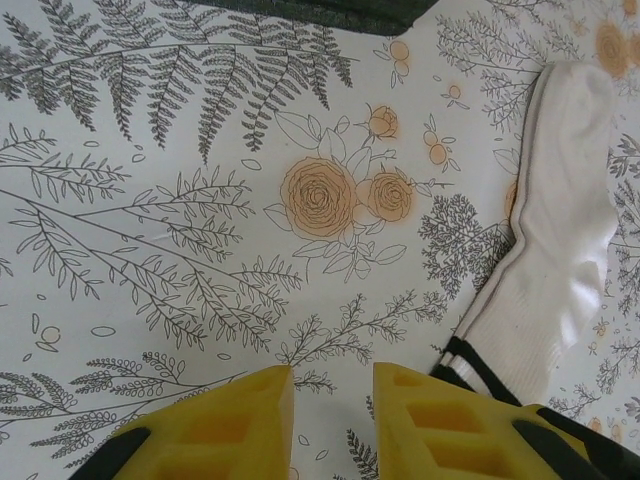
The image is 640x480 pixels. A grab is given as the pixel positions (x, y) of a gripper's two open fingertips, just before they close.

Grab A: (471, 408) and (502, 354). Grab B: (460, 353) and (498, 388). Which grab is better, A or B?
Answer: A

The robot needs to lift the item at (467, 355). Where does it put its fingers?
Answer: [[465, 393], [492, 351]]

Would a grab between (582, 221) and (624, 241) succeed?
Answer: Yes

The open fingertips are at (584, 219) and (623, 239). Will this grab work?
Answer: Yes

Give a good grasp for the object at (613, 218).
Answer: [[584, 214], [624, 238]]

